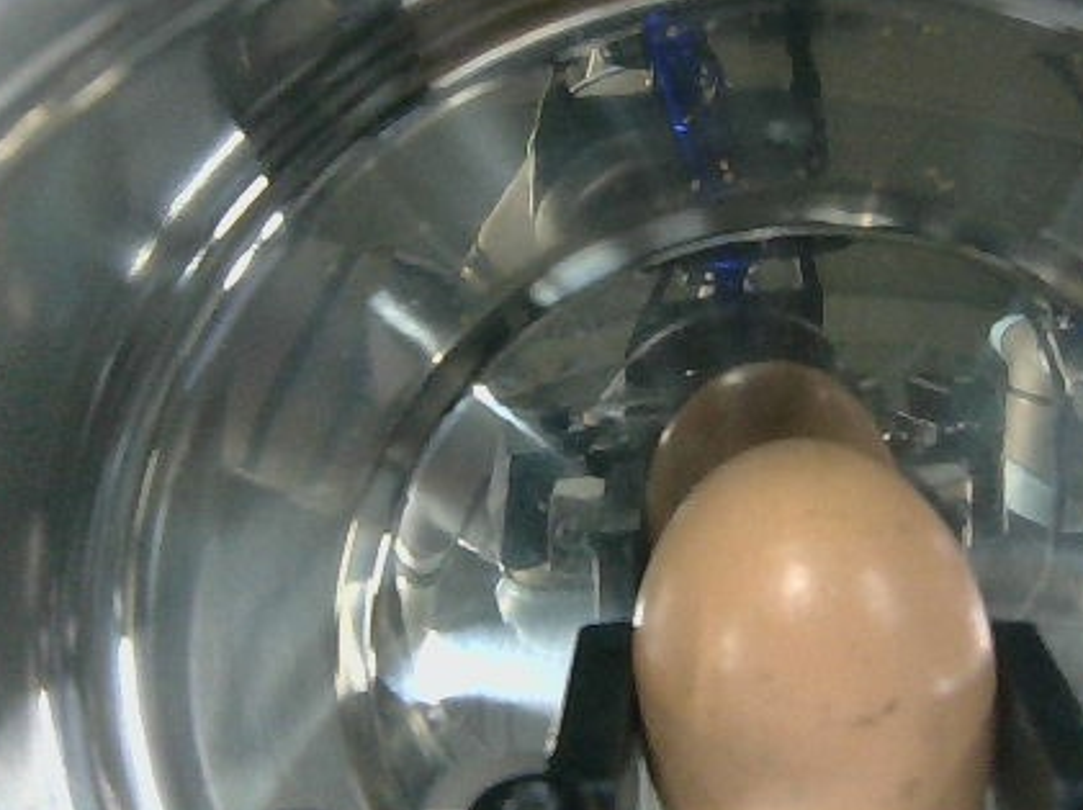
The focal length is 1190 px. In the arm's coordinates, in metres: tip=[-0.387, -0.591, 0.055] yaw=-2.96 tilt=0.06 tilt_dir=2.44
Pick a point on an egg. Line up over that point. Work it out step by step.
Egg: at (809, 633)
Spot straight below the gripper: (806, 693)
Error right in the picture ~ -0.003 m
Error up in the picture ~ 0.023 m
Picture right, in the arm's axes = (cos(yaw), sin(yaw)) = (cos(-2.96), sin(-2.96)) = (-0.984, -0.181)
Picture up, in the arm's axes = (-sin(yaw), cos(yaw)) = (0.181, -0.984)
Move = error right * picture right + error up * picture up = -0.003 * (-0.984, -0.181) + 0.023 * (0.181, -0.984) = (0.007, -0.022) m
New position = tip + move = (-0.387, -0.591) + (0.007, -0.022) = (-0.380, -0.613) m
Length of the move = sqrt(0.007**2 + (-0.022)**2) = 0.023 m
Lined up before the move (within 0.02 m)? 0.023 >= 0.02, so no
